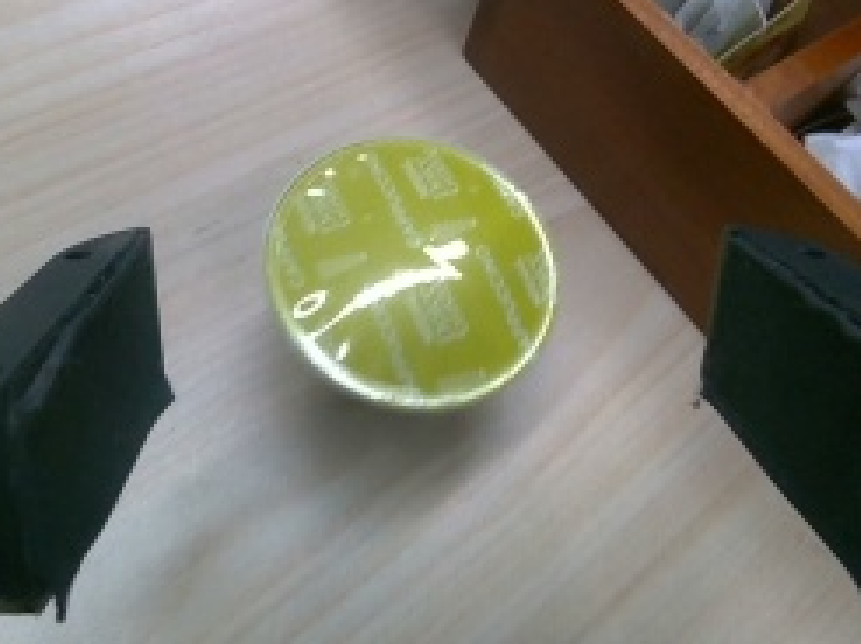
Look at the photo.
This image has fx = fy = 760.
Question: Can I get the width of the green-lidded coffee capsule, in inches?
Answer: approx. 2.0 in

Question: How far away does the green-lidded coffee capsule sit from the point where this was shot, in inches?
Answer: approx. 5.2 in

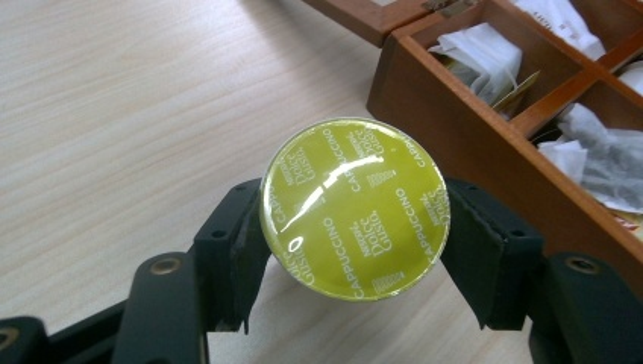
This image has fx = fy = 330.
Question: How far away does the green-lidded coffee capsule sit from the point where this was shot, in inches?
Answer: approx. 3.3 in

